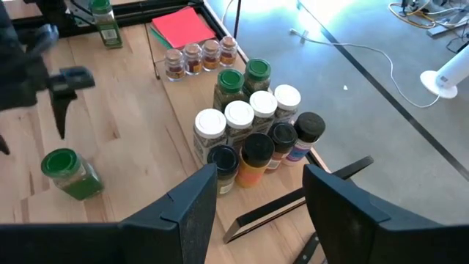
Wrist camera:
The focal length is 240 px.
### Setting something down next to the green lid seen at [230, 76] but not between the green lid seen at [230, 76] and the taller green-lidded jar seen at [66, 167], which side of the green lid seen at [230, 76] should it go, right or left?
right

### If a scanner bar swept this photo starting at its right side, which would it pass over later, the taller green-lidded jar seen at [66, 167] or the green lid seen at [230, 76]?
the taller green-lidded jar

